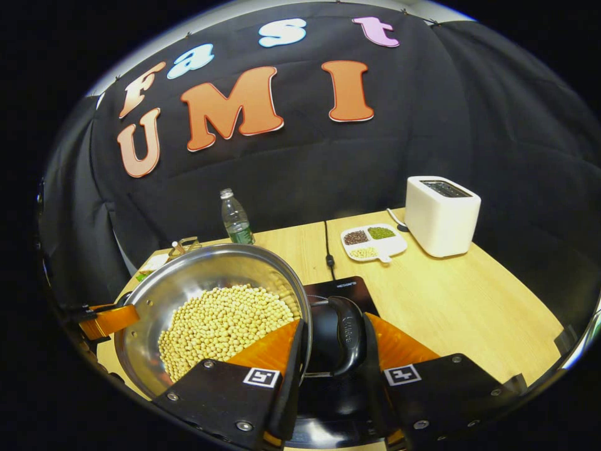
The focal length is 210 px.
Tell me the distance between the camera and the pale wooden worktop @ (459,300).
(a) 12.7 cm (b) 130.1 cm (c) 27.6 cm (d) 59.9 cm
c
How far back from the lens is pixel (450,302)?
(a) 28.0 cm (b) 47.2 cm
a
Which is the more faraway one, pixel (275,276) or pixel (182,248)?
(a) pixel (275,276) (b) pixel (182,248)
b
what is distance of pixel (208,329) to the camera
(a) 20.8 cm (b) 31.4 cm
a
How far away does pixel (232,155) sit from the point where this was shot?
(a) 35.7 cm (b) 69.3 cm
b
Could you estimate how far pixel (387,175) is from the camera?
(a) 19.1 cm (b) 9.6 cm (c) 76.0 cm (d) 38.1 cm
c
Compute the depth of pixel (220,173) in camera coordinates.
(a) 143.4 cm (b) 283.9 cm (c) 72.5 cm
c
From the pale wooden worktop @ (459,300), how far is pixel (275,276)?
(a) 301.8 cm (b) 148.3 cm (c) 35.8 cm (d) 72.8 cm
c
